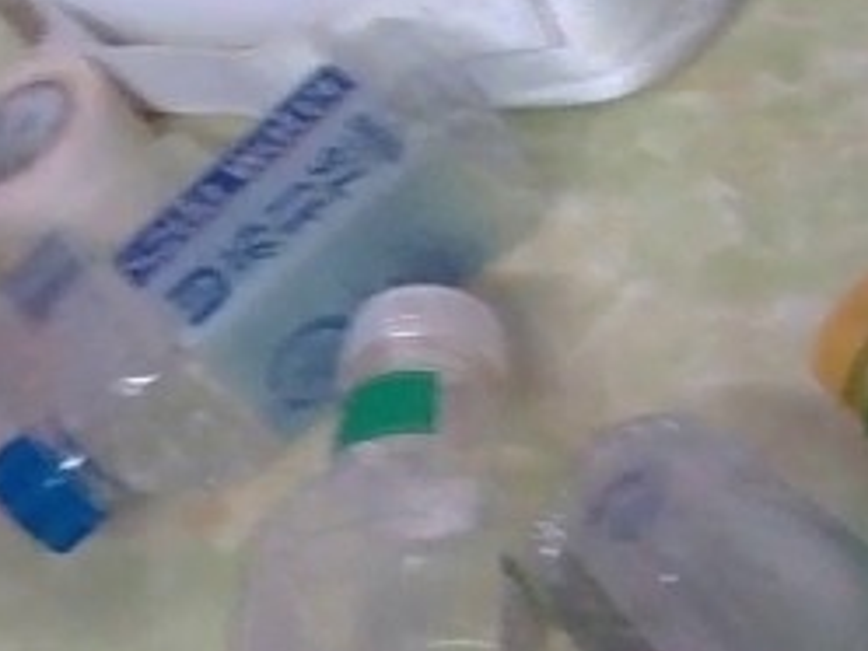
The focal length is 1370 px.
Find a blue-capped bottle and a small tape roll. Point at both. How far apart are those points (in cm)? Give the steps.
Blue-capped bottle: pixel (152, 369), depth ≈ 33.3 cm
Small tape roll: pixel (57, 152), depth ≈ 42.1 cm
Difference across the image ≈ 8.9 cm
Depth difference = 42.1 - 33.3 = 8.8 cm
Total distance = √(difference across the image² + depth difference²) = √(8.9² + 8.8²) = 12.5 cm
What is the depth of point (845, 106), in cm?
34.8
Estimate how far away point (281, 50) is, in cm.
37.7
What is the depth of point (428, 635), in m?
0.258
